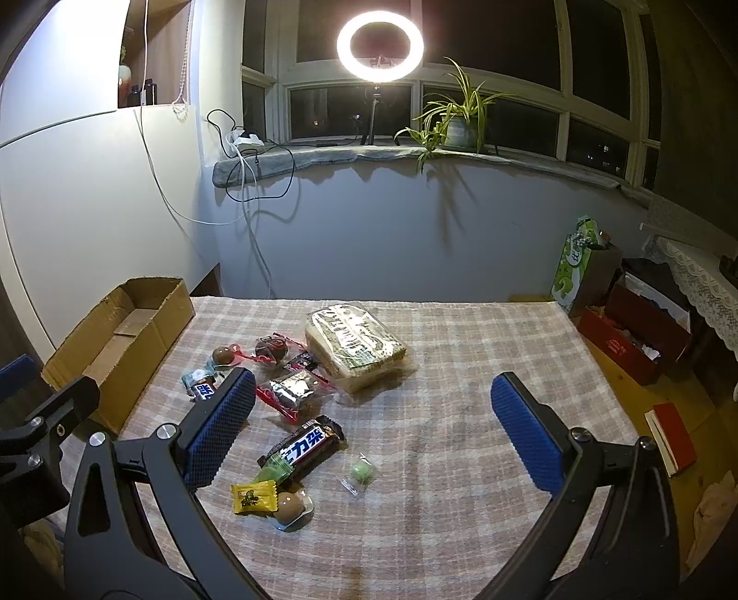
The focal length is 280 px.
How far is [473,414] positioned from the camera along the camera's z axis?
0.258m

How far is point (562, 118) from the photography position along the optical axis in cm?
111.9

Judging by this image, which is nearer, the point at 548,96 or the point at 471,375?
the point at 471,375

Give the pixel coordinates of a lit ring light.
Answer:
[380,41]

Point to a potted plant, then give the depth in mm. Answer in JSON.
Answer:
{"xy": [456, 124], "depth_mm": 640}

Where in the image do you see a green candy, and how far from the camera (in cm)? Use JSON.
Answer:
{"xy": [361, 473], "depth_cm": 20.6}

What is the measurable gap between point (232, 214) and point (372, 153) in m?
0.450

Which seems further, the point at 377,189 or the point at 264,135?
the point at 264,135

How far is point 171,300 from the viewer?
332 millimetres

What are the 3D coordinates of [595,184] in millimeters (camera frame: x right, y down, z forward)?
(714, -341, 647)

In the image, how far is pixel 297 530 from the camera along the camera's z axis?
15.8cm

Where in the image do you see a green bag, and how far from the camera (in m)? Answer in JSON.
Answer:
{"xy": [576, 272], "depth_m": 0.698}

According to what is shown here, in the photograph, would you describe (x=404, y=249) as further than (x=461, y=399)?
Yes

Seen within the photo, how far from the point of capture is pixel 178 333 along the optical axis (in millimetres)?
349

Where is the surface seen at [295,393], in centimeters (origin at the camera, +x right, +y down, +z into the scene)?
(-6.8, 9.2, 24.1)

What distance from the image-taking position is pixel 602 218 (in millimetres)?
699

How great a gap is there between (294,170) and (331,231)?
0.203 metres

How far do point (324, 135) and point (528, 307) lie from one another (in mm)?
1334

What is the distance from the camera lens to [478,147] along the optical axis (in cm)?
63.8

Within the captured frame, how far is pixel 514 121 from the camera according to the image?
1.199m

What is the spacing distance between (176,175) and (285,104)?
90.3 centimetres
